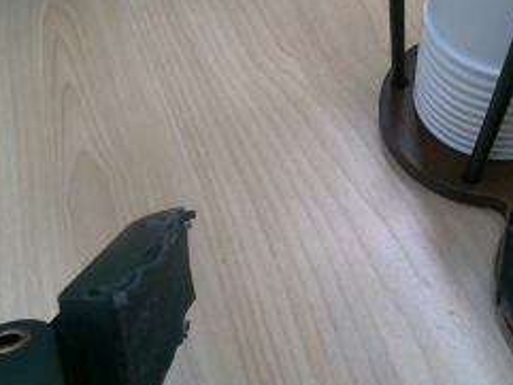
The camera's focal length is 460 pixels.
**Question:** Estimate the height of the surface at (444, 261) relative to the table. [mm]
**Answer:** Measured up from the table, the surface at (444, 261) is at 0 millimetres.

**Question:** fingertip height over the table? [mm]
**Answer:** To bring its tips level with the table, the hand must descend 87 millimetres.

